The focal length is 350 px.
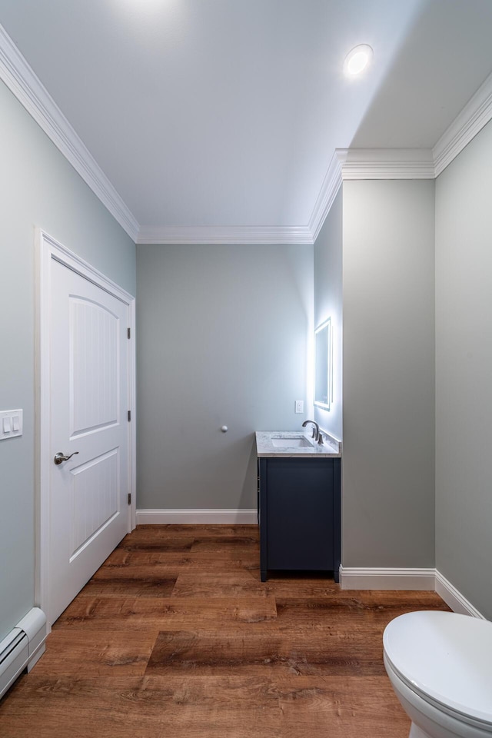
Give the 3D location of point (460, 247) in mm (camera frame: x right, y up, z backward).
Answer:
(1161, 658, -1888)

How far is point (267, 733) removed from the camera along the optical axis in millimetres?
1284

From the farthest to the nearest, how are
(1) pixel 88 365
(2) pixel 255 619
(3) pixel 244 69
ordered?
(1) pixel 88 365 → (2) pixel 255 619 → (3) pixel 244 69

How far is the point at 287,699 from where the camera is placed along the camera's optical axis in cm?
141

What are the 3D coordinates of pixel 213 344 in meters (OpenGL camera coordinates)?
(-0.29, 0.23, -3.15)

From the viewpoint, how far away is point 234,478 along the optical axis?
10.3 ft

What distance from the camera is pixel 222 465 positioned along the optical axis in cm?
313

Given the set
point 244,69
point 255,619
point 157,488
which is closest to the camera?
point 244,69

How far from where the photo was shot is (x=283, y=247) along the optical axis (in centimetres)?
318

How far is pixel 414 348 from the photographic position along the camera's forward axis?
7.06 feet

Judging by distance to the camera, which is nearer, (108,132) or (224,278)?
(108,132)

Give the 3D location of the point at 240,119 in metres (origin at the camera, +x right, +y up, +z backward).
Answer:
(-0.03, 1.31, -1.84)

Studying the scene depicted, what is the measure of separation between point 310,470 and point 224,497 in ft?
3.95

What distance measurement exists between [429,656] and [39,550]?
165cm

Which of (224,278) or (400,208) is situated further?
(224,278)

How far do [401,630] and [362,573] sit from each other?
3.65 feet

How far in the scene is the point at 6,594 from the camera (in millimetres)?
1452

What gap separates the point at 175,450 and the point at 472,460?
225 cm

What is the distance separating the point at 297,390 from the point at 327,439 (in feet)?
2.46

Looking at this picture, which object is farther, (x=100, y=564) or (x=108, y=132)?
(x=100, y=564)

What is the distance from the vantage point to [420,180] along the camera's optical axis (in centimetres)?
215

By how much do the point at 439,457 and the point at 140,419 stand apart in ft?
7.72

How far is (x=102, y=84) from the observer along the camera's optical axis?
5.30ft
